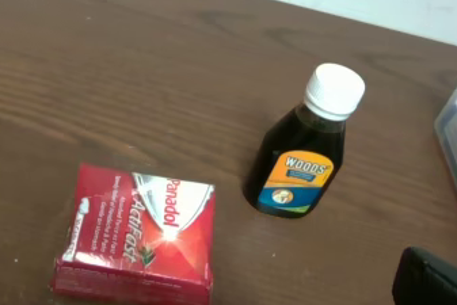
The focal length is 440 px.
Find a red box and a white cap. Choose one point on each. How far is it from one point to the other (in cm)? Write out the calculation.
Red box: at (134, 259), depth ≈ 23.1 cm
White cap: at (336, 84), depth ≈ 25.1 cm
Difference in the image plane ≈ 14.7 cm
Depth difference = 25.1 − 23.1 = 2.0 cm
Straight-line distance = √(difference in the image plane² + depth difference²) = √(14.7² + 2.0²) = 14.8 cm
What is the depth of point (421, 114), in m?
0.45
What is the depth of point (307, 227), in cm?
31.0
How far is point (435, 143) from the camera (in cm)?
41.2
